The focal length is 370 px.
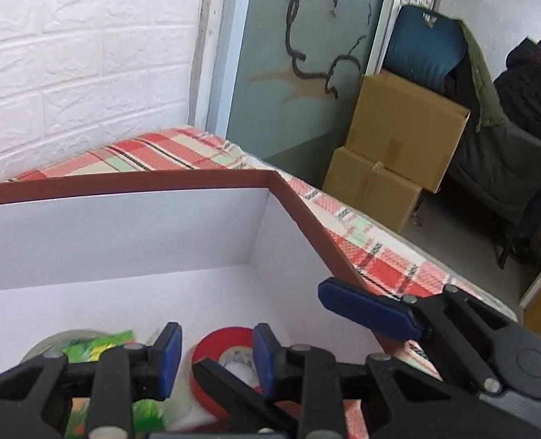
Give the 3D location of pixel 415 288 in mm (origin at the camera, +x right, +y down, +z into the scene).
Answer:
(155, 70, 361)

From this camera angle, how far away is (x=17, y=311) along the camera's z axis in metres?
0.228

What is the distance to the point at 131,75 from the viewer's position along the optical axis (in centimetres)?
49.4

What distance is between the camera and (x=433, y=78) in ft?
3.917

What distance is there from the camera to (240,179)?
28.2cm

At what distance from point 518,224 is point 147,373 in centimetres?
167.7

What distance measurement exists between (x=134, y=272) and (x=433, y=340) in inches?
9.33

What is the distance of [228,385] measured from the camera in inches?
4.49

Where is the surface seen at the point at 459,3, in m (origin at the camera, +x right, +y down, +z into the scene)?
(1.187, -1.297, 1.701)

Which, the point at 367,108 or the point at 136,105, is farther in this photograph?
the point at 367,108

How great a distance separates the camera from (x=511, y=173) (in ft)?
3.946

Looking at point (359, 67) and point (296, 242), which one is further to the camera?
point (359, 67)

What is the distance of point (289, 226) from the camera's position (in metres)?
0.273

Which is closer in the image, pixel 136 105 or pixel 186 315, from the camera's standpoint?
pixel 186 315

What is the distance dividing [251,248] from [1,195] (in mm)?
213

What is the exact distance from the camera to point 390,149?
3.692 feet

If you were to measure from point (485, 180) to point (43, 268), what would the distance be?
1.483 meters

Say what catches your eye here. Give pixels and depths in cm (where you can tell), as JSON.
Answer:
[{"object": "dark jacket", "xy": [540, 93]}, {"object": "green printed packet", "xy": [94, 348]}, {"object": "clear tape roll", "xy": [65, 340]}, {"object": "red tape roll", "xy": [222, 348], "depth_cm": 24.1}, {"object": "red-and-green plaid cloth", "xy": [374, 245], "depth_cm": 40.8}, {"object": "white brick wall", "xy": [55, 54], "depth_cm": 37.0}]
